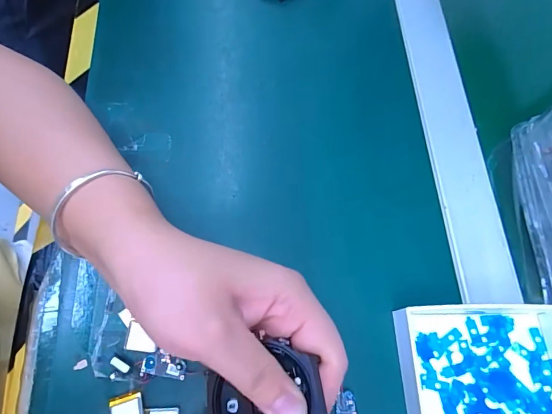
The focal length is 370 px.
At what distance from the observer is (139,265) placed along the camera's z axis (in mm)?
167

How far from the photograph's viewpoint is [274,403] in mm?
154

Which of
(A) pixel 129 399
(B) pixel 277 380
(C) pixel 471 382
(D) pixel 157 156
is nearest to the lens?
(B) pixel 277 380

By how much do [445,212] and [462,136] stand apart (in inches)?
2.83

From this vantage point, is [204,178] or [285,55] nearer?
[204,178]

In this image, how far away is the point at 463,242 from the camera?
29.1 cm

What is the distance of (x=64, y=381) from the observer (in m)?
0.23

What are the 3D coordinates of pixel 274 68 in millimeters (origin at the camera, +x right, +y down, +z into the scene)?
(-3, -121, 326)

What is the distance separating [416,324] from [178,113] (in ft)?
0.79

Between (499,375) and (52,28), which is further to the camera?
(52,28)

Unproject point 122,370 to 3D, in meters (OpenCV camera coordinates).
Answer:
(-0.098, 0.104, 0.226)

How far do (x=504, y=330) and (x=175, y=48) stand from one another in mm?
342

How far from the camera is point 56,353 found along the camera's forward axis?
23.1 cm

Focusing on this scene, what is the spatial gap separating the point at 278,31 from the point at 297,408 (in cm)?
31.0

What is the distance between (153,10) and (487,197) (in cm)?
34.0

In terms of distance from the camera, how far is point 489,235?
29.6cm

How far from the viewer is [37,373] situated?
0.737ft

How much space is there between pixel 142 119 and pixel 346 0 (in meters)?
0.24

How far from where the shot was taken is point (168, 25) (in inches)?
13.63

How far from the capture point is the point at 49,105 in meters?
0.23

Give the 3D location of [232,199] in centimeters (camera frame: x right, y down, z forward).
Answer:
(-3.5, -0.5, 28.3)

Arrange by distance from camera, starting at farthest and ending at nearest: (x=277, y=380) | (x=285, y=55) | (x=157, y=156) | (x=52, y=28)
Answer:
(x=52, y=28) > (x=285, y=55) > (x=157, y=156) > (x=277, y=380)
